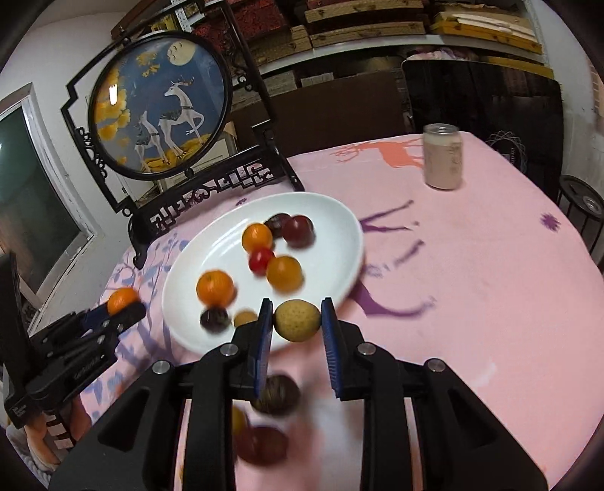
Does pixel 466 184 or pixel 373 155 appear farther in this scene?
pixel 373 155

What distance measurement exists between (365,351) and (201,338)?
0.637 ft

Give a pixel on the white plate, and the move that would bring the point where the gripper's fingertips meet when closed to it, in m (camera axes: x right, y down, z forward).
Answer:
(332,212), offset (0.042, -0.080, 0.162)

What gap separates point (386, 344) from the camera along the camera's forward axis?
0.17 meters

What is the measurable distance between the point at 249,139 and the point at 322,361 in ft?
3.78

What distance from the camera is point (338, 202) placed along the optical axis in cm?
28.8

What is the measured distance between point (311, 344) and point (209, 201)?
431mm

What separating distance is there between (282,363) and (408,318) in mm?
119

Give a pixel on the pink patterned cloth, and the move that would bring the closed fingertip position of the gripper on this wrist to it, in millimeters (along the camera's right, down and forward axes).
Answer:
[472,302], offset (156, 15, 34)

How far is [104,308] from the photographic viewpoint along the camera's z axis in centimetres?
16.5

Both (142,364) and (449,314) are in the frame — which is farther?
(142,364)

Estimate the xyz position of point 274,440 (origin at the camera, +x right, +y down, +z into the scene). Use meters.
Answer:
(-0.017, 0.136, 0.121)

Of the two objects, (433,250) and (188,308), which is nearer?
(433,250)

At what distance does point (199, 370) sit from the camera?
6.3 centimetres

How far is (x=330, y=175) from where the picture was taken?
0.42 metres

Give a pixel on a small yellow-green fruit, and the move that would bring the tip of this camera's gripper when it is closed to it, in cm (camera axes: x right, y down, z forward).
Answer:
(297, 320), offset (-0.2, 0.1, -1.7)

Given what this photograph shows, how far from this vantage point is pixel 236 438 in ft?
0.39

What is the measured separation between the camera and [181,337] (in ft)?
0.65

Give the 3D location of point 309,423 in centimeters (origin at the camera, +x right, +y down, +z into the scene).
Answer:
(0.8, 13.8, 14.3)

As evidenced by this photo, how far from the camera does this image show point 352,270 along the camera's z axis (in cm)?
20.3
